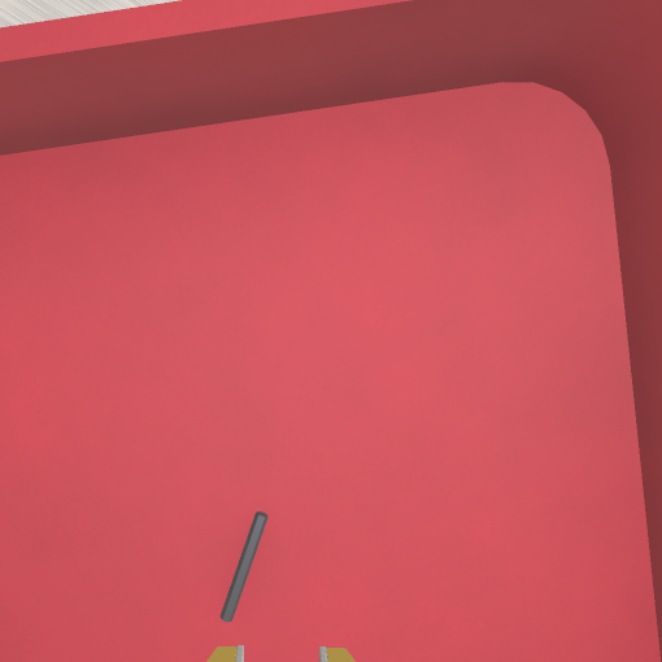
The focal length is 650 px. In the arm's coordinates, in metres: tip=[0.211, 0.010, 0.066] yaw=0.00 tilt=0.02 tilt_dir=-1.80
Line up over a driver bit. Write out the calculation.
Driver bit: at (244, 566)
Going straight down, the gripper lands at: (282, 584)
Error right in the picture: about -0.010 m
Error up in the picture: about 0.007 m
Picture right, in the arm's axes = (cos(yaw), sin(yaw)) = (cos(0.00), sin(0.00)) = (1.000, 0.000)
Picture up, in the arm's axes = (-sin(yaw), cos(yaw)) = (0.000, 1.000)
Move = error right * picture right + error up * picture up = -0.010 * (1.000, 0.000) + 0.007 * (0.000, 1.000) = (-0.010, 0.007) m
Goal = tip + move = (0.211, 0.010) + (-0.010, 0.007) = (0.201, 0.017) m
Distance to move = sqrt((-0.010)^2 + 0.007^2) = 0.012 m
Already lined up (within 0.02 m)? 0.012 < 0.02, so yes
